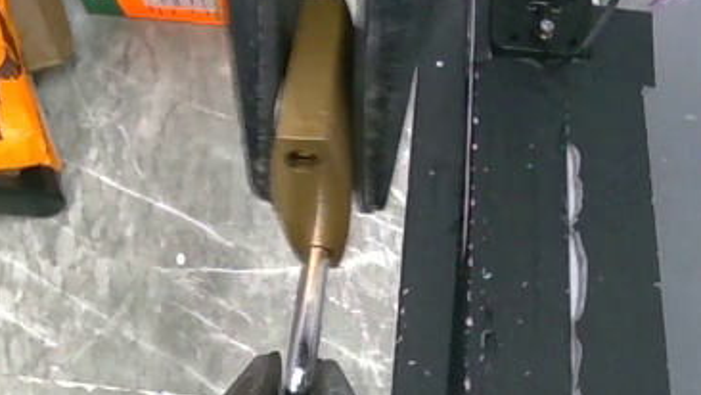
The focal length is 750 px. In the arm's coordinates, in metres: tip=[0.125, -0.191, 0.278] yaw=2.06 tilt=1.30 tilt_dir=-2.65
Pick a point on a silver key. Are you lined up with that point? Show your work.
Silver key: at (309, 311)
Going straight down, the gripper lands at: (296, 375)
Offset right in the image ≈ 0.003 m
Offset up in the image ≈ 0.006 m
Image right, in the arm's axes = (cos(yaw), sin(yaw)) = (cos(2.06), sin(2.06)) = (-0.470, 0.883)
Image up, in the arm's axes = (-sin(yaw), cos(yaw)) = (-0.883, -0.470)
Move = offset right * image right + offset up * image up = 0.003 * (-0.470, 0.883) + 0.006 * (-0.883, -0.470) = (-0.007, 0.000) m
New position = tip + move = (0.125, -0.191) + (-0.007, 0.000) = (0.118, -0.191) m
Distance to move = sqrt((-0.007)^2 + 0.000^2) = 0.007 m
Lined up (within 0.02 m)? 0.007 < 0.02, so yes
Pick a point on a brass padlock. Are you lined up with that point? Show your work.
Brass padlock: at (316, 129)
Going straight down, the gripper lands at: (296, 375)
Offset right in the image ≈ 0.004 m
Offset up in the image ≈ 0.023 m
Image right, in the arm's axes = (cos(yaw), sin(yaw)) = (cos(2.06), sin(2.06)) = (-0.470, 0.883)
Image up, in the arm's axes = (-sin(yaw), cos(yaw)) = (-0.883, -0.470)
Move = offset right * image right + offset up * image up = 0.004 * (-0.470, 0.883) + 0.023 * (-0.883, -0.470) = (-0.022, -0.007) m
New position = tip + move = (0.125, -0.191) + (-0.022, -0.007) = (0.103, -0.198) m
Distance to move = sqrt((-0.022)^2 + (-0.007)^2) = 0.023 m
Lined up (within 0.02 m)? 0.023 >= 0.02, so no
